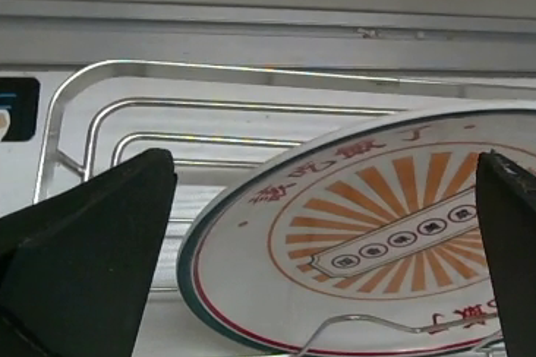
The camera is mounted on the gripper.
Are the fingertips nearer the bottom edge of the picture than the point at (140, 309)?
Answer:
no
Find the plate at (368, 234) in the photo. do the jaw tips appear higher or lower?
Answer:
higher
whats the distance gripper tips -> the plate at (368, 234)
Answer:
about 70 millimetres
